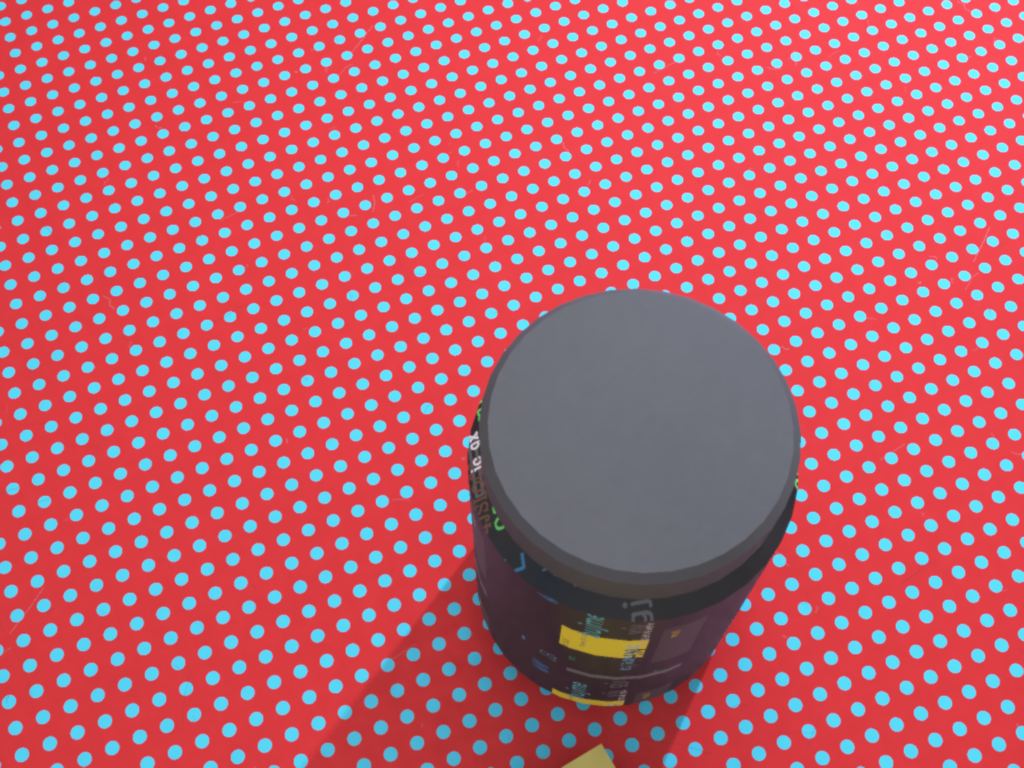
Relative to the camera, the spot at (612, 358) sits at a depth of 284 mm.
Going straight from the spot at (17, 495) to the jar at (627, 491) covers 221 mm.
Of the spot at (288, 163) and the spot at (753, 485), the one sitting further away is the spot at (288, 163).
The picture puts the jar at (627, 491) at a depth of 271 mm.
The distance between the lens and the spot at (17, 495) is 397 mm.
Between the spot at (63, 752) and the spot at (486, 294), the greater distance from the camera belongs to the spot at (486, 294).
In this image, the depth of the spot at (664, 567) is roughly 263 mm.
